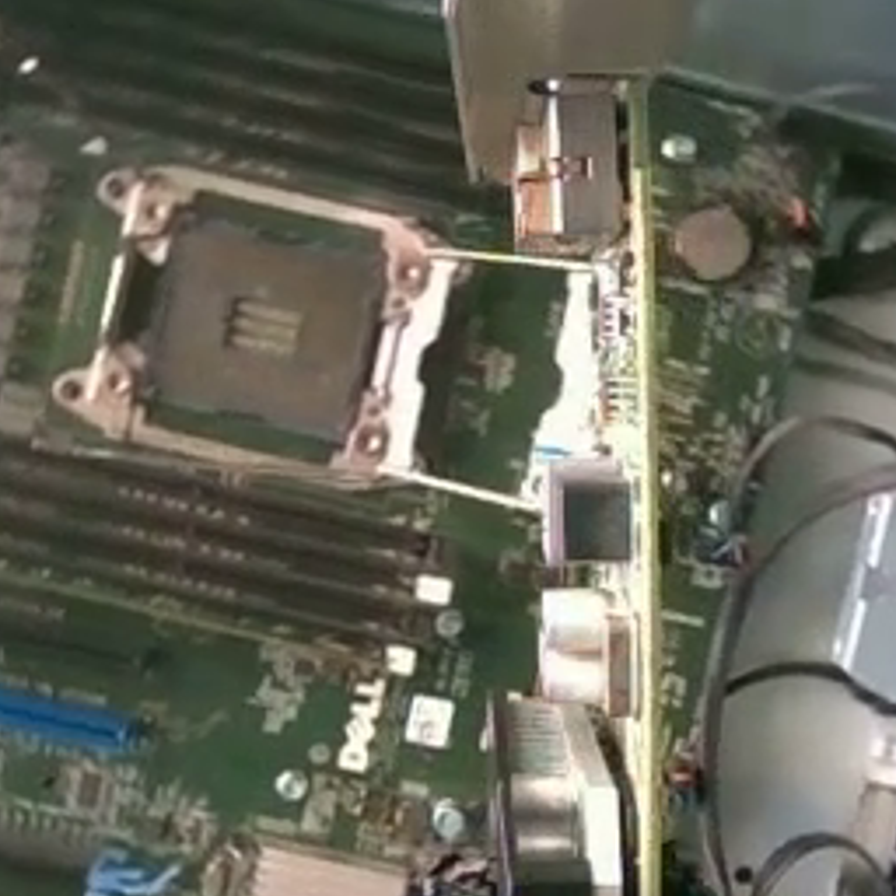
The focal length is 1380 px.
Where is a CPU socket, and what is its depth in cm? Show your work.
Position in the image: (271, 327)
Edges: (106, 291), (421, 360)
Apparent size = sqrt((421 - 106)^2 + (360 - 291)^2) = 322 px
Actual size ≈ 8.7 cm
Depth = focal length * actual size / apparent size = 1380 * 8.7 / 322 = 37.3 cm
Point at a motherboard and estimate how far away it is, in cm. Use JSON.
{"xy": [152, 460], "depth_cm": 37.4}
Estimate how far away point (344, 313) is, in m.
0.375
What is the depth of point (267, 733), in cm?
38.0
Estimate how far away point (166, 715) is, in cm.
37.9
